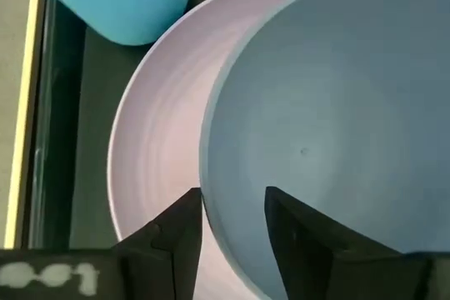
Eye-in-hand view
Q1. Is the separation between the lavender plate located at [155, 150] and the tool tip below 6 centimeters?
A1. No.

